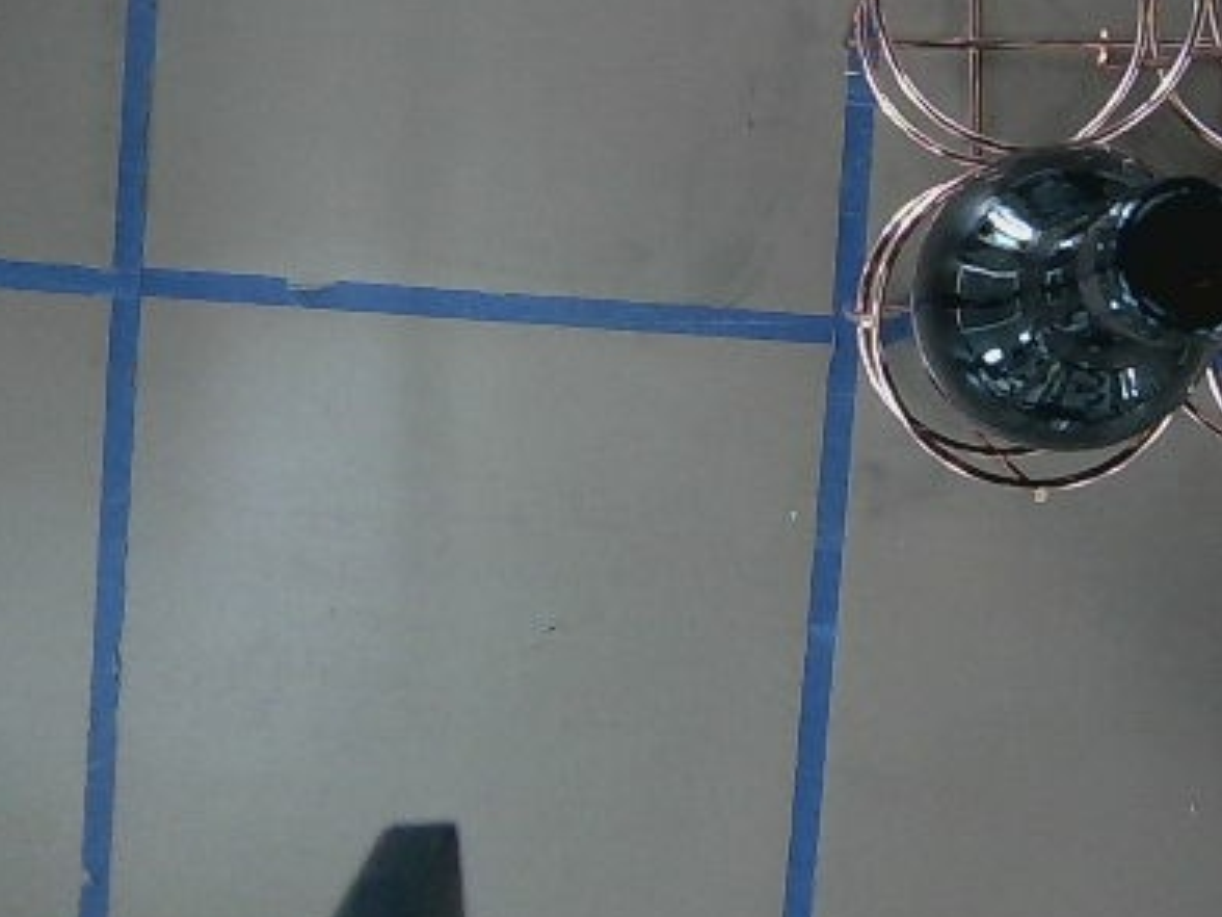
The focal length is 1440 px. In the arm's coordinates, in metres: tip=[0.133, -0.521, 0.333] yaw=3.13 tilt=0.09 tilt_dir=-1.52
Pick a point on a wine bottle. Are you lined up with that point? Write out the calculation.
Wine bottle: pixel (1108, 288)
Going straight down, the gripper lands at: (832, 482)
Error right in the image ≈ 0.041 m
Error up in the image ≈ 0.062 m
Image right, in the arm's axes = (cos(yaw), sin(yaw)) = (cos(3.13), sin(3.13)) = (-1.000, 0.012)
Image up, in the arm's axes = (-sin(yaw), cos(yaw)) = (-0.012, -1.000)
Move = error right × image right + error up × image up = 0.041 × (-1.000, 0.012) + 0.062 × (-0.012, -1.000) = (-0.042, -0.062) m
New position = tip + move = (0.133, -0.521) + (-0.042, -0.062) = (0.091, -0.583) m
Distance to move = √((-0.042)² + (-0.062)²) = 0.075 m
Lined up (within 0.02 m)? 0.075 ≥ 0.02, so no
